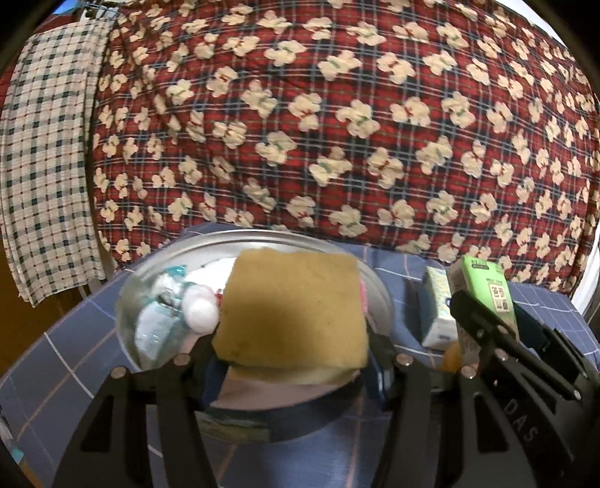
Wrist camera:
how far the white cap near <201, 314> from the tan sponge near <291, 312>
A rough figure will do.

121 millimeters

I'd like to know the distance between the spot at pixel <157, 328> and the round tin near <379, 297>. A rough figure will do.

209 millimeters

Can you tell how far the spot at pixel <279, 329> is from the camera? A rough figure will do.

88 millimeters

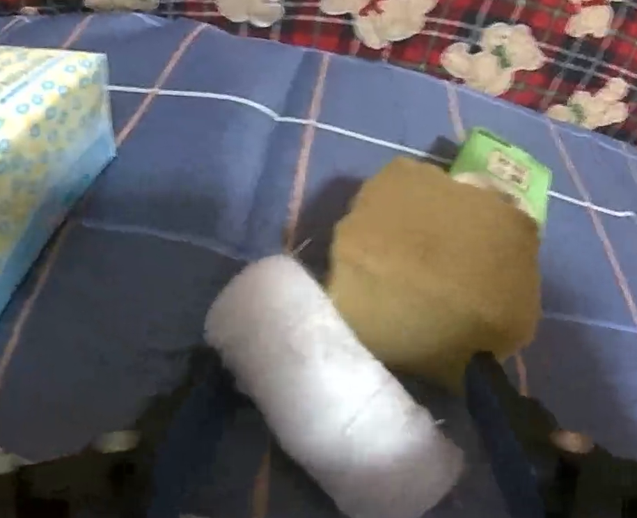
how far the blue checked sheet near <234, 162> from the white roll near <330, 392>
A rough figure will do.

120 millimeters

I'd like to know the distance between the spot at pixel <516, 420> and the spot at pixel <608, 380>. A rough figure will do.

112 millimeters

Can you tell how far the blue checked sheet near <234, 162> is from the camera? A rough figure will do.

183 millimeters

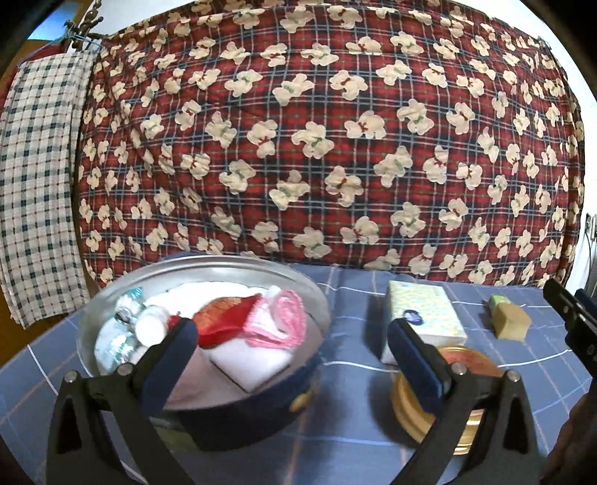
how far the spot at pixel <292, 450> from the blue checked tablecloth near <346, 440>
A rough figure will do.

44 millimeters

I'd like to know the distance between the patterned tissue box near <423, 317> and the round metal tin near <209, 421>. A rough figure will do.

227 millimeters

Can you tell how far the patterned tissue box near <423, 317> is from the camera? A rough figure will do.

215 millimeters

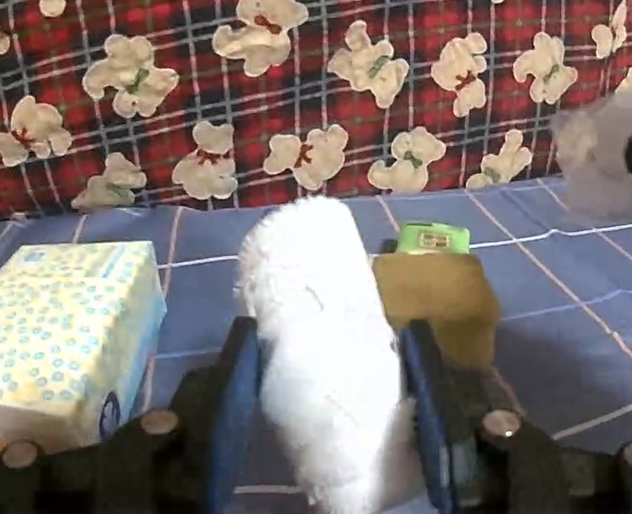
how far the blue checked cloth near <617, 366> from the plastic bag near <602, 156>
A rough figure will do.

130 millimeters

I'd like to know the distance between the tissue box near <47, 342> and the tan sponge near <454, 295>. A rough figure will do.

192 millimeters

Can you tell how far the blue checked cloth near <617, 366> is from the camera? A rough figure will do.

229 millimeters

